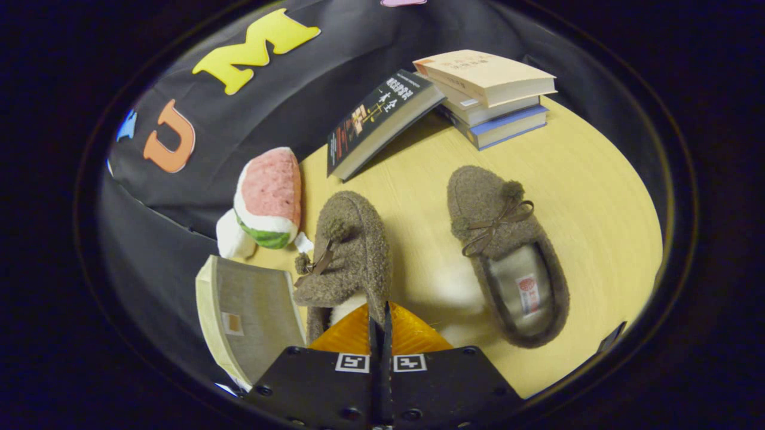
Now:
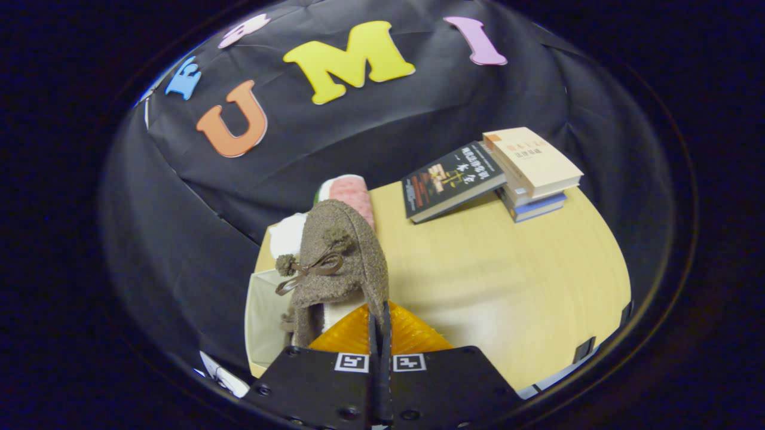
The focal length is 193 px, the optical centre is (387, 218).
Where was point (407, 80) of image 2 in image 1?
[314, 41]
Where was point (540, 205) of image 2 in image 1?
[509, 120]
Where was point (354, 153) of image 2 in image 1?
[282, 126]
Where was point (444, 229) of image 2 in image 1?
[378, 180]
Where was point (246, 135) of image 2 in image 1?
[181, 147]
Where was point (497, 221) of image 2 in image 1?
[452, 154]
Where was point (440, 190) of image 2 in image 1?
[359, 131]
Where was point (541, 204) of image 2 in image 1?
[511, 119]
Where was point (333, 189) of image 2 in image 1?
[250, 168]
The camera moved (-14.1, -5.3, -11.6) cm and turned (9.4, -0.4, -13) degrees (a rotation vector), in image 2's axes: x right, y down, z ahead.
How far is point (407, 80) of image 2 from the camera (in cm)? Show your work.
Match in image 1: (314, 41)
Lens distortion: too large to triangulate
Depth ≈ 45.5 cm
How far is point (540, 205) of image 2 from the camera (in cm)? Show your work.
Match in image 1: (509, 120)
Lens distortion: too large to triangulate
Depth ≈ 34.6 cm
